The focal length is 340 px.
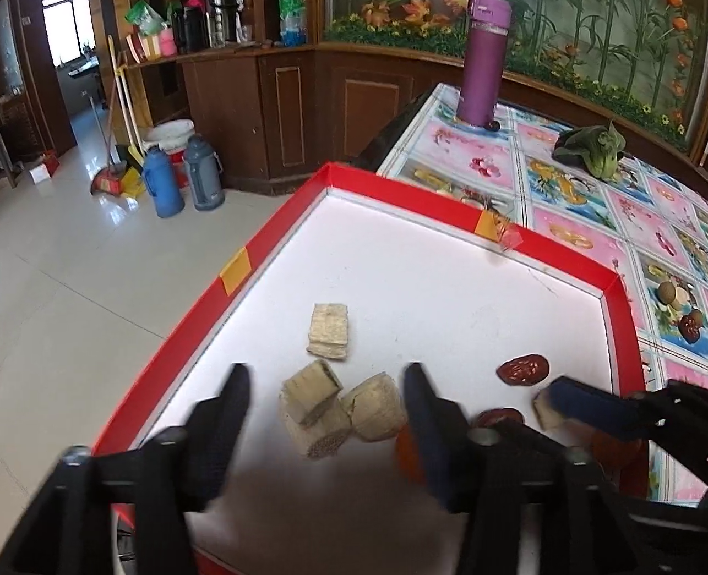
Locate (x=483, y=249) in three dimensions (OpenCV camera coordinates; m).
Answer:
(0.101, -0.029, 0.249)

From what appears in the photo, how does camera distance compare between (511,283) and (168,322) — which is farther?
(168,322)

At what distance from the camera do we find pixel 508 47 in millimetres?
981

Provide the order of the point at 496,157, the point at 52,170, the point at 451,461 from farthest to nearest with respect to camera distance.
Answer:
the point at 52,170
the point at 496,157
the point at 451,461

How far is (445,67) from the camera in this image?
3.432 ft

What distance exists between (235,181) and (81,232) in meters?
0.916

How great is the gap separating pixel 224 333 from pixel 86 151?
3198mm

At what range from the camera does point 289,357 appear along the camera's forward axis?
6.75 inches

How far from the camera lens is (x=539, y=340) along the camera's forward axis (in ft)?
0.645

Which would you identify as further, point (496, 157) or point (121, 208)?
point (121, 208)

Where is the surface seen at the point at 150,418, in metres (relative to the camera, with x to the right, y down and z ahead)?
(-0.096, 0.064, 0.132)

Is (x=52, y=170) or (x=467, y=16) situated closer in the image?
(x=467, y=16)

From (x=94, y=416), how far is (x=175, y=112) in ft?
5.631

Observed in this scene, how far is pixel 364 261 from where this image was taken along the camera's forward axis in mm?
224

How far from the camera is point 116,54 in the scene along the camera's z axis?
1123 millimetres

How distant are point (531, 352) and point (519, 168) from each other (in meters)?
0.291

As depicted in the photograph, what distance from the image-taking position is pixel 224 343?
0.172m

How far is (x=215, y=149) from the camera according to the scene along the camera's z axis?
146.0 centimetres

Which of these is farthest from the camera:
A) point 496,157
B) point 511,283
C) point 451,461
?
point 496,157

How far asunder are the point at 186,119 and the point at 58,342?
137.2 centimetres

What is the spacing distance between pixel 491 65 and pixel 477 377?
46.1cm

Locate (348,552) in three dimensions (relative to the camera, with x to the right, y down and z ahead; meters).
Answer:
(0.000, 0.112, 0.111)

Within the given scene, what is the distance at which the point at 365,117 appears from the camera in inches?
51.57
